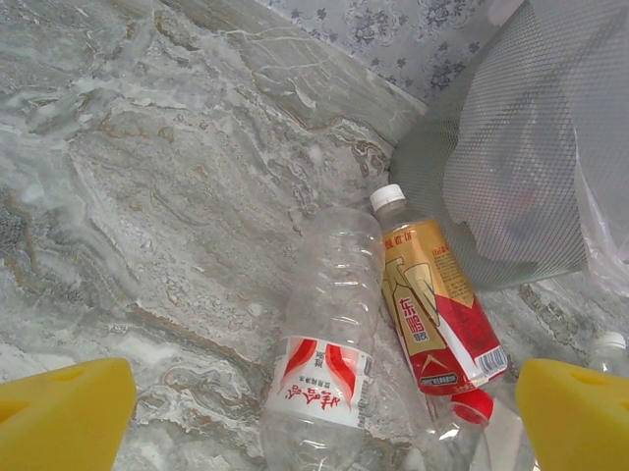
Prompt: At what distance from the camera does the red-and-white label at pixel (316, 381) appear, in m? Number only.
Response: 0.237

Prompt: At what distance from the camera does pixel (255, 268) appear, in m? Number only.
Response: 0.316

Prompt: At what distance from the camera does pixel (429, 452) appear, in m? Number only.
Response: 0.318

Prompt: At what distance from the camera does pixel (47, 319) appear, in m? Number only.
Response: 0.243

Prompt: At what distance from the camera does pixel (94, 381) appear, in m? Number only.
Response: 0.080

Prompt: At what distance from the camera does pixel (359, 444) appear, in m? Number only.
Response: 0.243

